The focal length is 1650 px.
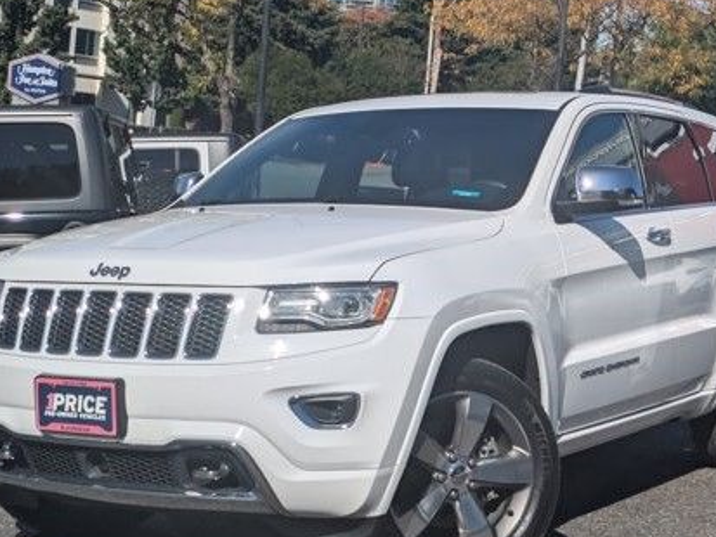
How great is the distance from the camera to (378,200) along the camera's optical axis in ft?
20.9

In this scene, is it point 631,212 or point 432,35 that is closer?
point 631,212

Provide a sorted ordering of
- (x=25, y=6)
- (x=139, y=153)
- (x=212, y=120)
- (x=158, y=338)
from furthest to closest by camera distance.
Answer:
(x=212, y=120)
(x=25, y=6)
(x=139, y=153)
(x=158, y=338)

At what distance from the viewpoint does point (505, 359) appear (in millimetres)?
5942

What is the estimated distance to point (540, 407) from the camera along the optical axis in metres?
5.66

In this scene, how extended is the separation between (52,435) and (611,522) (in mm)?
2495

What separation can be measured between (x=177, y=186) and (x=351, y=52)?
68.6 m

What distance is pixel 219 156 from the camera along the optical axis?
13271mm

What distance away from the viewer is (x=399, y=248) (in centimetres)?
543

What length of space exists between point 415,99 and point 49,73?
16696 millimetres

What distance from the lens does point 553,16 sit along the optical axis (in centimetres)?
4857

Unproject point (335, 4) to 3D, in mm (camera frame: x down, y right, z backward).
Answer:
(-12191, -1037, -76317)

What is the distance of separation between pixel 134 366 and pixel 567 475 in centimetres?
314

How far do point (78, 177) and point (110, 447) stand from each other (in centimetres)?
447

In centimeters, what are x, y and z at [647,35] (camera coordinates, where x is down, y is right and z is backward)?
(-703, 873, -4975)

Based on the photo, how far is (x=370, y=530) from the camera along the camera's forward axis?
5.20 metres

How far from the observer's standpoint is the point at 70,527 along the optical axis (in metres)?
6.36

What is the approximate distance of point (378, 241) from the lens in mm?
5456

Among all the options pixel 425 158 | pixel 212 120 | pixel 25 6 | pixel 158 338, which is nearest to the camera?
pixel 158 338

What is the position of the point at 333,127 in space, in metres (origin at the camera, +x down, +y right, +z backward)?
(-0.59, -0.10, -6.95)

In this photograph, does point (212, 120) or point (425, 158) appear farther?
point (212, 120)

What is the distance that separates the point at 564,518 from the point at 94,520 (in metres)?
1.90

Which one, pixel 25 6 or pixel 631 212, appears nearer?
pixel 631 212
